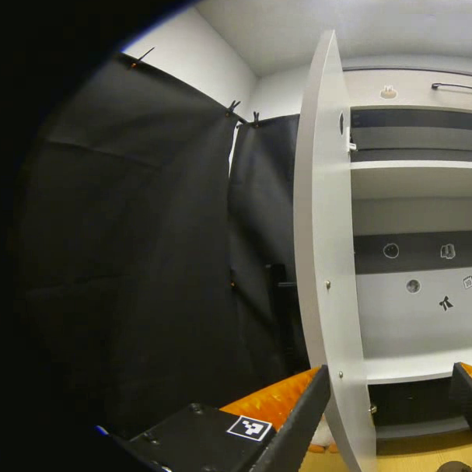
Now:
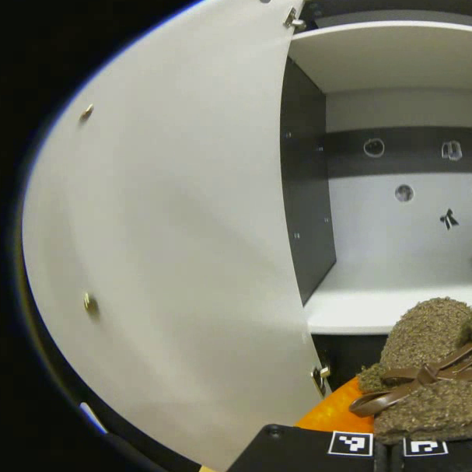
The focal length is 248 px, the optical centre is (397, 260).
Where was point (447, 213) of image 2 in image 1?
[444, 299]
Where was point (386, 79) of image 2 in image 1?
[401, 195]
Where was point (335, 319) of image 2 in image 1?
[383, 379]
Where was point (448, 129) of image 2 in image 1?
[445, 233]
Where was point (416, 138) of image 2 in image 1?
[421, 242]
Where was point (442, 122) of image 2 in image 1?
[441, 228]
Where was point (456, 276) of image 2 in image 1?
[453, 343]
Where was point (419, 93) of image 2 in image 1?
[423, 204]
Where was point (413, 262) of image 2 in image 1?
[421, 336]
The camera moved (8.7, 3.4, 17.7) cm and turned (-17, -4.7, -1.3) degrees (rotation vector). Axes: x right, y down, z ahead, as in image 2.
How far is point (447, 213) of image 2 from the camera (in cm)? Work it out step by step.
Match in image 1: (444, 299)
Lens distortion: too large to triangulate
Depth by eye ~ 51.0 cm
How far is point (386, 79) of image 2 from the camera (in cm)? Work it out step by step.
Match in image 1: (401, 195)
Lens distortion: too large to triangulate
Depth by eye ~ 36.5 cm
